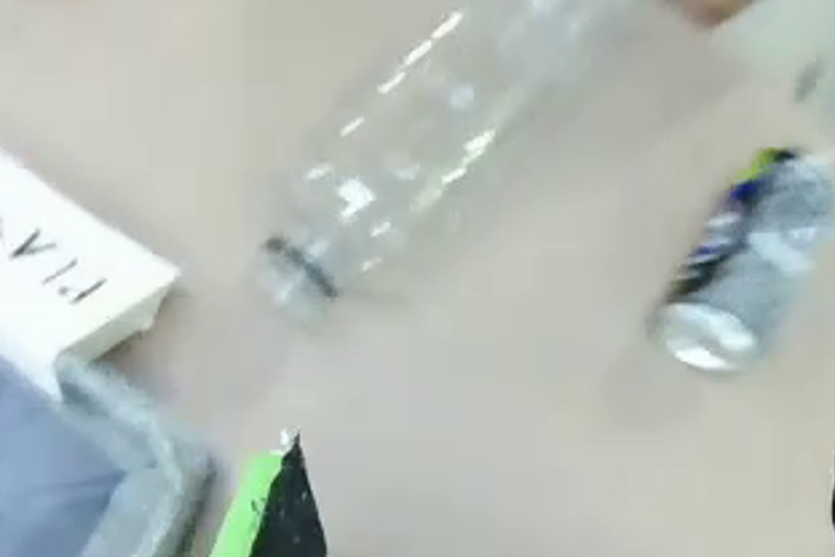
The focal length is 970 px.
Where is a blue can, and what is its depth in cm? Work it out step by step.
Location: (750, 261)
Edge pixels: (692, 366), (811, 153)
Apparent size = sqrt((811 - 692)^2 + (366 - 153)^2) = 244 px
Physical size ≈ 12.3 cm
Distance from the camera = focal length * physical size / apparent size = 970 * 12.3 / 244 = 48.9 cm
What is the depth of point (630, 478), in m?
0.46
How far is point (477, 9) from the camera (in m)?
0.51
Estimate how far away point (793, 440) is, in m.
0.49
